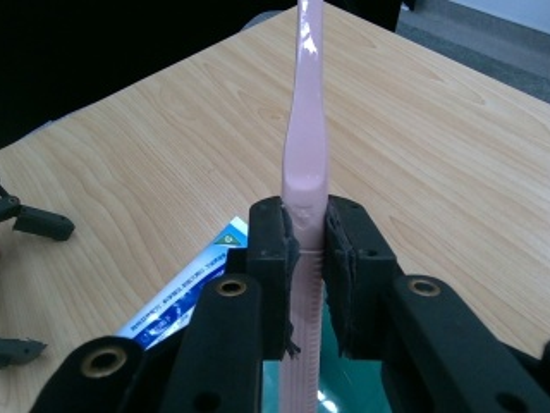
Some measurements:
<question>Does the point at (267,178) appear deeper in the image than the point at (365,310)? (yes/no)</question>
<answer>Yes.</answer>
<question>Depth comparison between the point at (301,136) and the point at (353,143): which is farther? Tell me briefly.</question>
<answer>The point at (353,143) sits farther back.</answer>
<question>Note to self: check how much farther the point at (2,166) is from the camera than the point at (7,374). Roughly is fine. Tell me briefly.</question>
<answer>About 12 centimeters.</answer>
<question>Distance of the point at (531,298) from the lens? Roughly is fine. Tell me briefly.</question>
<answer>Close to 25 centimeters.</answer>
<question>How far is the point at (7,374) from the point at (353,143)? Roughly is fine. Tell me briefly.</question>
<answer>Best guess: 32 centimeters.</answer>
